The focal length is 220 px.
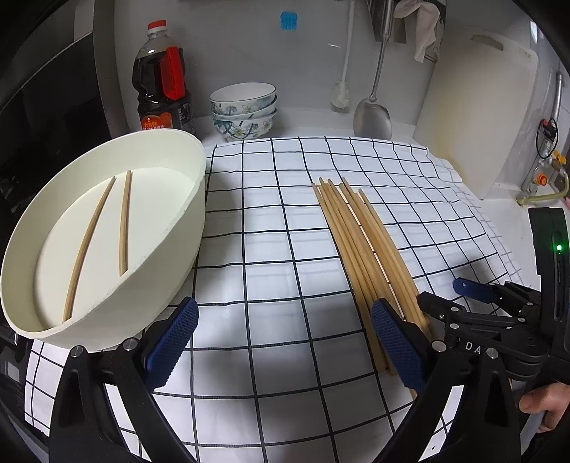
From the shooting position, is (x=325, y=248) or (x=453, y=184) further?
(x=453, y=184)

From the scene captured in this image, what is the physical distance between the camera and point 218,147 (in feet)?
1.06

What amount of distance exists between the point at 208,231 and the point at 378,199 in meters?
0.22

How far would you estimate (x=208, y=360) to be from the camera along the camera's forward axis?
138 mm

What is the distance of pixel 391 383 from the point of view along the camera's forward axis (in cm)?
13.1

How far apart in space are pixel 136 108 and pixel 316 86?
15.38 inches

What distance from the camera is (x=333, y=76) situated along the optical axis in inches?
14.29

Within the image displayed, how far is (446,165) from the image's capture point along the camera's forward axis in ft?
1.22

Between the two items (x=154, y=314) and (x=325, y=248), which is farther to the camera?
(x=325, y=248)

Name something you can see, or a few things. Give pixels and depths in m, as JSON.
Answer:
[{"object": "cream oval plastic tray", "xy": [185, 228], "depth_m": 0.139}]

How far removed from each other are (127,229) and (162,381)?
18.6 cm

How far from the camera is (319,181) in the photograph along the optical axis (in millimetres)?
294

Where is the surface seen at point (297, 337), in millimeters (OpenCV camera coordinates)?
(10, 77, 158)

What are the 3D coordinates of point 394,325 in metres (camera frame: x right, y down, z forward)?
(0.048, 0.039, 0.083)

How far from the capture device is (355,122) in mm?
377

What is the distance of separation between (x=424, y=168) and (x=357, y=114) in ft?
0.56

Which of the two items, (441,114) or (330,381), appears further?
(441,114)

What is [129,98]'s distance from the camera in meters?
0.30
